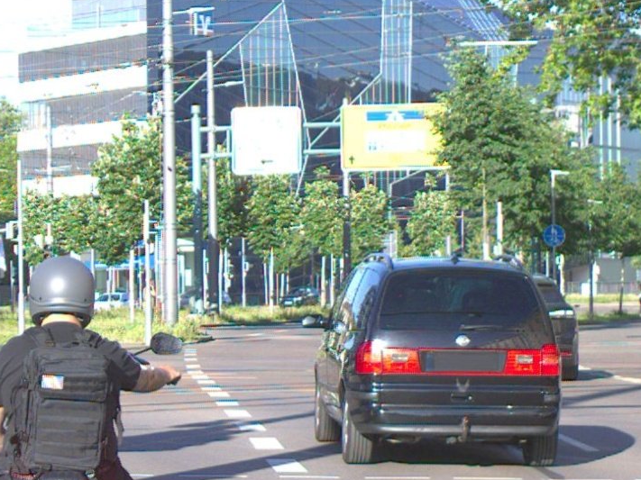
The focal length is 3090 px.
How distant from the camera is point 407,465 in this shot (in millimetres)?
24772

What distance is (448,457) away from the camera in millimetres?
25949

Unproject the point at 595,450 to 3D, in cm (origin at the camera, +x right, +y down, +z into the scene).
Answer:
(239, 183, 2709)

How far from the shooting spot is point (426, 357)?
959 inches

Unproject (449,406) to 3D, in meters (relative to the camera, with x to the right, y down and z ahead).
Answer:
(1.02, 1.30, 24.38)

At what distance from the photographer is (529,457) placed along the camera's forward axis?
25.9 metres

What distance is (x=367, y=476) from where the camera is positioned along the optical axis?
2333 centimetres

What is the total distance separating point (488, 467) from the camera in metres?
24.5

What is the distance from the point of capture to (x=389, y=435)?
24.9 metres

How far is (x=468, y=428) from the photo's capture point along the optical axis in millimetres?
24333

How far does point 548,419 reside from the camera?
80.0ft

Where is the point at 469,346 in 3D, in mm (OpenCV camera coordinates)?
(1173, 838, 24587)
